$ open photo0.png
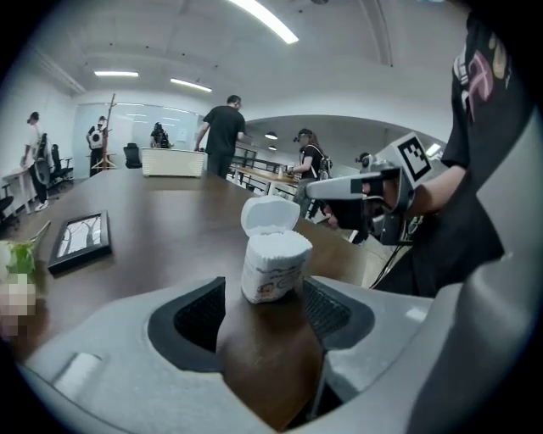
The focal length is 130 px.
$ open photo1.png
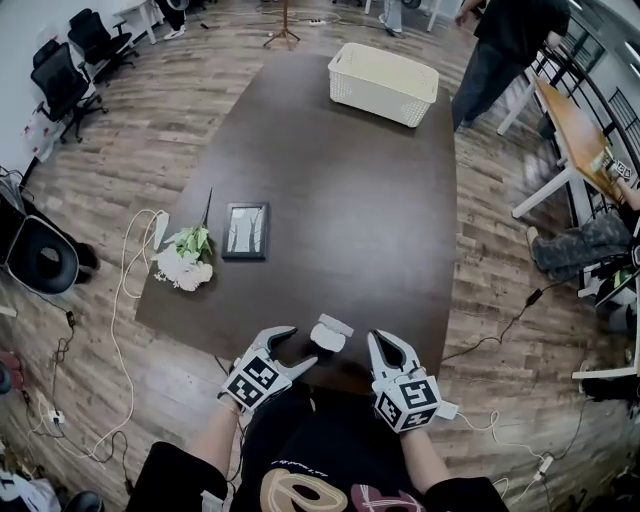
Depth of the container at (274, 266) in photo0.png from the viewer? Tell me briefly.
It's about 11.1 centimeters away.

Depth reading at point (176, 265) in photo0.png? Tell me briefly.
Roughly 14.8 centimeters.

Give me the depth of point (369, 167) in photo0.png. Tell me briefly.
Somewhere near 16.7 centimeters.

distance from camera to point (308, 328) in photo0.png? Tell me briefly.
I'd estimate 11.3 centimeters.

